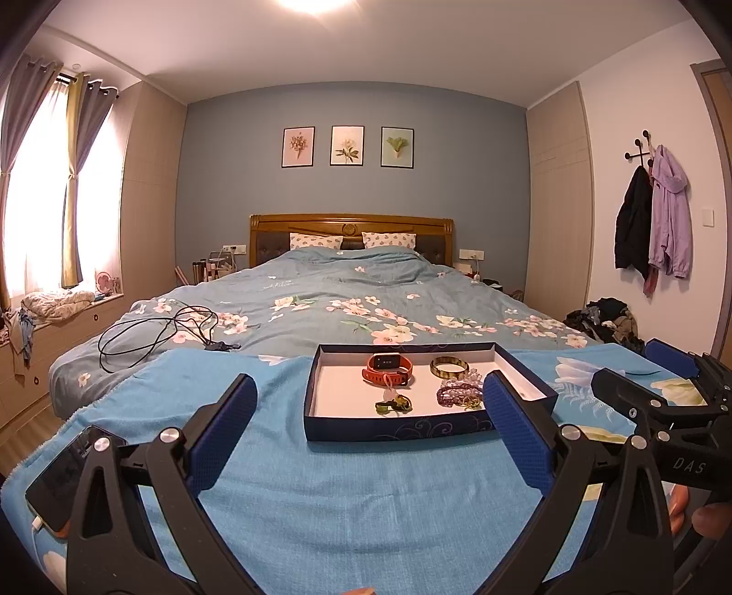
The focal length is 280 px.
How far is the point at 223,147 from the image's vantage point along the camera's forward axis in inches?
87.22

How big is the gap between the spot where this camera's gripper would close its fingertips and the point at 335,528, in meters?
0.138

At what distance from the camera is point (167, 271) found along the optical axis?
2.301 m

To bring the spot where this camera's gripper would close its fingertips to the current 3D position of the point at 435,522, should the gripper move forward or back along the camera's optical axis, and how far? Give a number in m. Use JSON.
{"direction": "forward", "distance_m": 0.027}

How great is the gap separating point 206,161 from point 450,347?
2.879m

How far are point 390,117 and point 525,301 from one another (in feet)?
7.299

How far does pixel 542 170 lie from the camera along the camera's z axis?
211.6 cm

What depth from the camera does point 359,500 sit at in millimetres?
181

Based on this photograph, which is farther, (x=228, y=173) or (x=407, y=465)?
(x=228, y=173)

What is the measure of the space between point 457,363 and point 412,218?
2090 millimetres

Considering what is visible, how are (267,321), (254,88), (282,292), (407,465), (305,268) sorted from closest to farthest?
(407,465) < (267,321) < (282,292) < (305,268) < (254,88)

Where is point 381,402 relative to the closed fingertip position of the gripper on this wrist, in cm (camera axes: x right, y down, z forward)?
(1.5, 9.0, 18.2)

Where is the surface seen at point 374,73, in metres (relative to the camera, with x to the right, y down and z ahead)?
(0.041, -2.001, 1.961)

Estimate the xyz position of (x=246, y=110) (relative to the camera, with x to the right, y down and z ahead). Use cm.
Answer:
(-121.1, -181.9, 214.0)

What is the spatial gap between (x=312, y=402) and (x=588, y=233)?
7.388 feet

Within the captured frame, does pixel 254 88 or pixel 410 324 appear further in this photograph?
pixel 254 88

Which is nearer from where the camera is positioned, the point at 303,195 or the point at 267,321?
the point at 267,321

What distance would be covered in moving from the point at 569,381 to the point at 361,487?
363mm

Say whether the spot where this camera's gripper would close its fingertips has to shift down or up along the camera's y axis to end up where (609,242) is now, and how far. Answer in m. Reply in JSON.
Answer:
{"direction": "up", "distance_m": 0.398}

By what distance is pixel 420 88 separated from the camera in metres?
2.145

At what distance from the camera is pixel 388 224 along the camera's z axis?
7.691 feet

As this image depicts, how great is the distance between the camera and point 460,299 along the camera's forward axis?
129.6 cm

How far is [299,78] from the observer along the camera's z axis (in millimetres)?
2007

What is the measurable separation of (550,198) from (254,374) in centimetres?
266.8

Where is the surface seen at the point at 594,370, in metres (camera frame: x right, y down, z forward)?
(0.403, 0.136, 0.370)

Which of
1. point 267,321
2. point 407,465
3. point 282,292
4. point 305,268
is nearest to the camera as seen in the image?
point 407,465

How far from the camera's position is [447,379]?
1.261 ft
